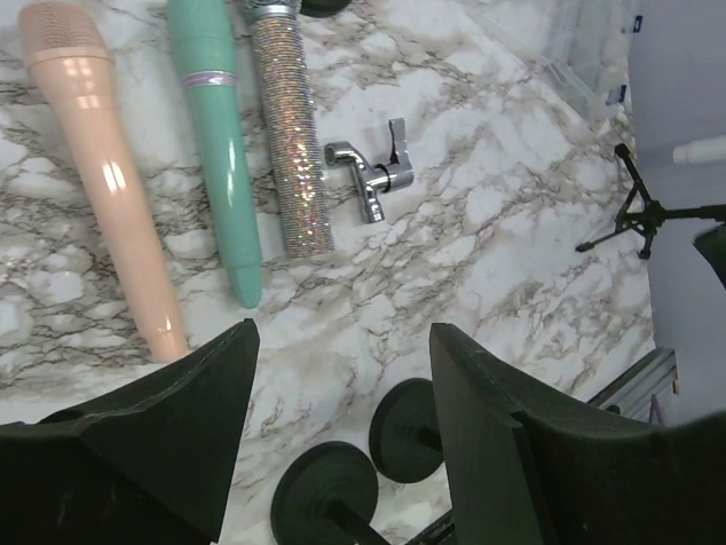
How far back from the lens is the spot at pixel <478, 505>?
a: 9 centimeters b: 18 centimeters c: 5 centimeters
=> a
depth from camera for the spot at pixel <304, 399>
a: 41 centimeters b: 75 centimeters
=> a
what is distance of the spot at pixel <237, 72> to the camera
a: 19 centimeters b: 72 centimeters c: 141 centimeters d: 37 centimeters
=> d
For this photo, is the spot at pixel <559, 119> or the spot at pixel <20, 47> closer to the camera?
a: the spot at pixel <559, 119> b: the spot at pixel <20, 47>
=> b
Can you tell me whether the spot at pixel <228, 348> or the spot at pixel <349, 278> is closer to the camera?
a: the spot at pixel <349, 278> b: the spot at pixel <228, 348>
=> b
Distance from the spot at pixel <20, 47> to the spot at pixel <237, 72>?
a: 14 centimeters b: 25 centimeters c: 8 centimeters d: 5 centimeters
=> a
